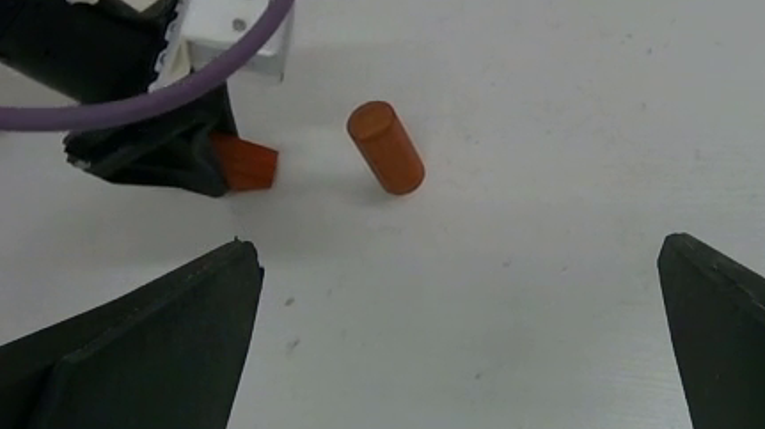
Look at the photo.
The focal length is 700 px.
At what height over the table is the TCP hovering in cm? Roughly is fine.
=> I'd estimate 22 cm.
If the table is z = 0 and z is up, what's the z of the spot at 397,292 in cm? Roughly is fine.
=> Its height is 0 cm.
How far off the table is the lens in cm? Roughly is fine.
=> The camera is at 35 cm.
